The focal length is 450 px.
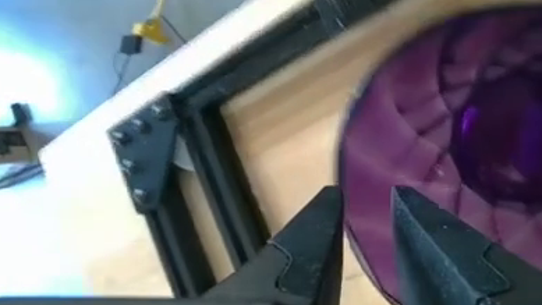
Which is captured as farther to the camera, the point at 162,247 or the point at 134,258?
the point at 134,258

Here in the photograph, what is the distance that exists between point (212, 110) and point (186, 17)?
47.20 inches

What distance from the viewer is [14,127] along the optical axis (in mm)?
1928

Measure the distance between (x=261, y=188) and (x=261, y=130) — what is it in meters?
0.035

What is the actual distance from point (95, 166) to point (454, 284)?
326 mm

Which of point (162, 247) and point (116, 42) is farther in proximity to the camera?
point (116, 42)

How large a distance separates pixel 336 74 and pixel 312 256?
0.179m

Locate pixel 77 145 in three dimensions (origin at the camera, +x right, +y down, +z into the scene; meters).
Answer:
(-0.144, -0.006, 0.361)

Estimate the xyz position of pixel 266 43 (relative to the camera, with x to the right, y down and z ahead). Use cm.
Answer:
(-0.2, -5.9, 24.3)

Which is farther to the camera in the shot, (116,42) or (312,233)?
(116,42)

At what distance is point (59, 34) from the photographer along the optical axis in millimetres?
1722

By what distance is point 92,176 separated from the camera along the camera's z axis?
355 millimetres

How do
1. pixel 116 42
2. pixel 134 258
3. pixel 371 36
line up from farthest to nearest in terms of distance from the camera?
pixel 116 42
pixel 134 258
pixel 371 36

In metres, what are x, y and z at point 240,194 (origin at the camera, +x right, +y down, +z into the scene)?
(-0.017, 0.024, 0.269)

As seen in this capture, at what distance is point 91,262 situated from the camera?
1.207 ft

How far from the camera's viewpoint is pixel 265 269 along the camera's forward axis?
67mm

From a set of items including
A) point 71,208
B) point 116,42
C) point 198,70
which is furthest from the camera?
point 116,42

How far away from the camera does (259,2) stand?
0.257 metres

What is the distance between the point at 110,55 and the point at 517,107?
159.7 cm

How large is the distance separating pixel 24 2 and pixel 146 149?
1837 millimetres

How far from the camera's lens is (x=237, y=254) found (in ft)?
0.867

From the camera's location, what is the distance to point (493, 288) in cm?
5.8

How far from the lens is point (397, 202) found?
95 millimetres
